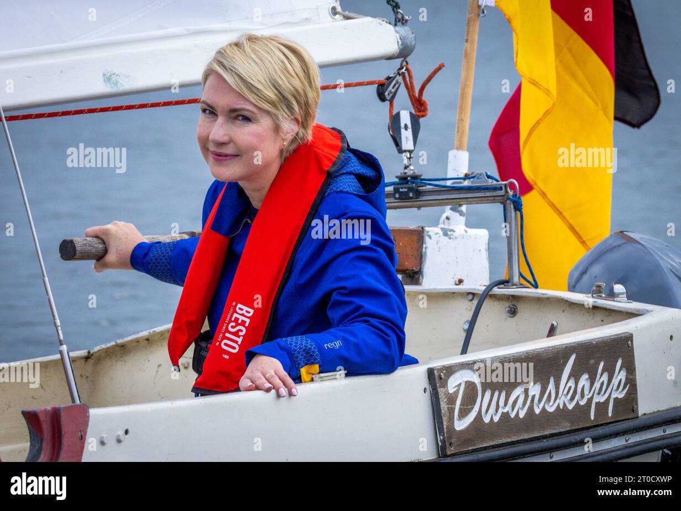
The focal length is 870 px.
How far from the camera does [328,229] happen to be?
1.66 metres

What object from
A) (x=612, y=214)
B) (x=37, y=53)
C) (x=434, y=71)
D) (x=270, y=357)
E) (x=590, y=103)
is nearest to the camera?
(x=270, y=357)

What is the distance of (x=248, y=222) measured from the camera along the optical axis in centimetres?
184

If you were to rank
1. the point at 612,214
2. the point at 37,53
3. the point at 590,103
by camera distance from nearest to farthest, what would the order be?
1. the point at 37,53
2. the point at 590,103
3. the point at 612,214

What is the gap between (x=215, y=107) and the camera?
1624mm

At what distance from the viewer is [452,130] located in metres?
10.8

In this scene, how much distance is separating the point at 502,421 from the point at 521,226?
1022mm

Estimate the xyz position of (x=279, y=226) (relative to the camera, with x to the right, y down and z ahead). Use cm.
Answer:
(-12, -6, 170)

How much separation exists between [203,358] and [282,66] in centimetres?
65

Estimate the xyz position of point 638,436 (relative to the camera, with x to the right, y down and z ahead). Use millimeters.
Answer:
(695, 421, 2023)

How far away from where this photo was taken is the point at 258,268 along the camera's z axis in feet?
5.52

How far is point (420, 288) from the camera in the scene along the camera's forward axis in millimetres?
2931

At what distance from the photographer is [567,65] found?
178 inches

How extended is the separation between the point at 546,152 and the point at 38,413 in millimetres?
3581

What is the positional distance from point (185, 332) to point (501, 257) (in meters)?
7.74

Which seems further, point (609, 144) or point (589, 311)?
point (609, 144)

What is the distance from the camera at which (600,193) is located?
4.41 m

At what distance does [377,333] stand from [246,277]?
1.00 feet

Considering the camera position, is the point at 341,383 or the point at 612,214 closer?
the point at 341,383

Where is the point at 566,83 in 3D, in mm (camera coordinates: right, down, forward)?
(1175, -895, 4523)

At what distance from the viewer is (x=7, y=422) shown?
247 centimetres

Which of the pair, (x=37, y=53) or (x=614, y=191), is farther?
(x=614, y=191)

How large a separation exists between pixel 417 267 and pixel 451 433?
5.93ft
